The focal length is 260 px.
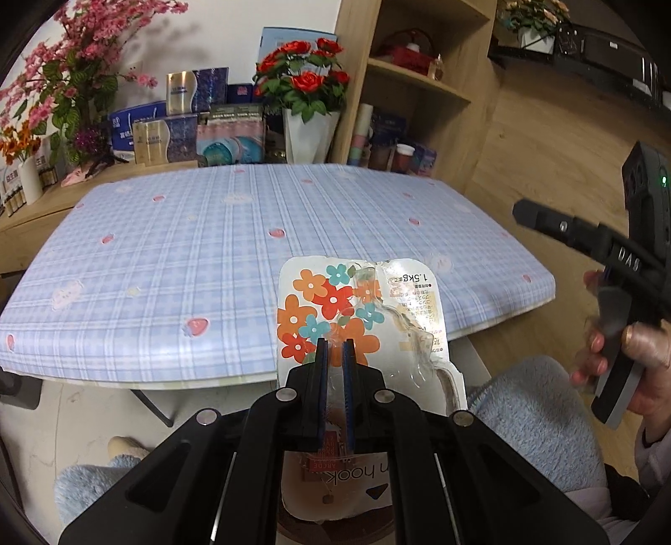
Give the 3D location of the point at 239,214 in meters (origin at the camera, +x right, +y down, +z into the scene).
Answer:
(-0.170, -0.115, 0.433)

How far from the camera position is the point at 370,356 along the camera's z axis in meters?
0.133

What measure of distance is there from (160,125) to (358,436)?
3.135 feet

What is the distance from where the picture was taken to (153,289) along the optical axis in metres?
0.273

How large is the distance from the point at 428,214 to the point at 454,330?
1.135 ft

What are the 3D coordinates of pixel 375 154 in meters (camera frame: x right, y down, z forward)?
(0.146, -0.432, 0.820)

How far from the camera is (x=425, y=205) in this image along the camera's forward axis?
0.624 meters

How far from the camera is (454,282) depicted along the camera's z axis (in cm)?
39.1

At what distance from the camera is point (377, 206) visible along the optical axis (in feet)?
1.810

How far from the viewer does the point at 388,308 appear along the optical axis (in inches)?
6.22

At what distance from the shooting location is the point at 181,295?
0.277 meters

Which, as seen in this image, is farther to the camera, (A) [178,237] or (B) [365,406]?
(A) [178,237]

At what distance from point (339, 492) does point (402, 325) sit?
10.5 centimetres

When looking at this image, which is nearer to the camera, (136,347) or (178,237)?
(136,347)

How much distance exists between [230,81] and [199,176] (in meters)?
0.531

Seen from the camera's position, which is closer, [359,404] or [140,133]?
[359,404]

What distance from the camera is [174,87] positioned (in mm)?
542

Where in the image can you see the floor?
(545, 138)
